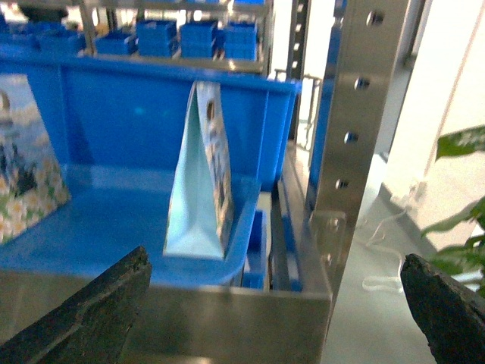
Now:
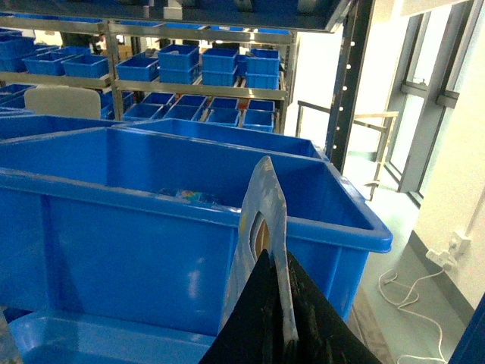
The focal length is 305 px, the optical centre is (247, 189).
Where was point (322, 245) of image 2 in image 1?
[256, 90]
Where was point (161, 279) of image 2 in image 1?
[149, 128]
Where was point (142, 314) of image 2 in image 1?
[137, 159]
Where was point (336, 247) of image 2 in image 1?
[265, 92]
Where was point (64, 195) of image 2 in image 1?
[78, 64]
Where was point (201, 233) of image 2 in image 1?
[175, 87]
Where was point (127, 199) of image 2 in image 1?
[123, 64]
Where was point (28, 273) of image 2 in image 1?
[52, 134]
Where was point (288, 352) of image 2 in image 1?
on the gripper
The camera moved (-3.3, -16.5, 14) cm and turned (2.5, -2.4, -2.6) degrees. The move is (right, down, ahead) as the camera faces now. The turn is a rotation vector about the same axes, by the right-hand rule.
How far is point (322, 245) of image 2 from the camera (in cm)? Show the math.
Same point in image 1: (256, 90)
Lens distortion: small
Corrected for the turn = (256, 90) rotated by (-2.5, 2.4, 2.6) degrees = (273, 105)
Disparity in y = 105 − 245 = -140 px
Pixels from centre = 105 − 189 = -84 px
Depth = (focal length × move down − pixels from centre × move ahead) / disparity = (305 × (-16.5) − (-84) × 14) / (-140) = (-5032.5 − (-1176)) / (-140) = -3856.5 / (-140) = 27.5 cm
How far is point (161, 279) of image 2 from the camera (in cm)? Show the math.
Same point in image 1: (149, 128)
Lens distortion: small
Corrected for the turn = (149, 128) rotated by (-2.5, 2.4, 2.6) degrees = (166, 138)
Disparity in y = 138 − 279 = -141 px
Pixels from centre = 138 − 189 = -51 px
Depth = (focal length × move down − pixels from centre × move ahead) / disparity = (305 × (-16.5) − (-51) × 14) / (-141) = (-5032.5 − (-714)) / (-141) = -4318.5 / (-141) = 30.6 cm
